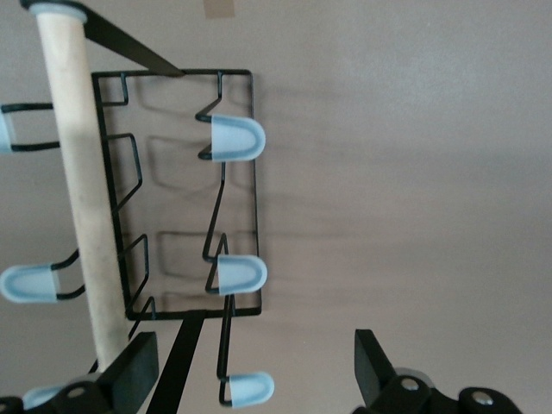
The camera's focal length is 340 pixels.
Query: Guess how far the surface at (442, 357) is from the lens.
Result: 14.6 inches
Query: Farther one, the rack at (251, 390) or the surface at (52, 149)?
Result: the surface at (52, 149)
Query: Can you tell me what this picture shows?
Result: A black wire rack with light blue rubbery tips and a pale wooden rod stands on a plain greyish surface, with dark gripper parts at the bottom edge.
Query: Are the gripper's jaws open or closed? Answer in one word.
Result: Open
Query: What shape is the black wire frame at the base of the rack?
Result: Rectangular with rounded corners
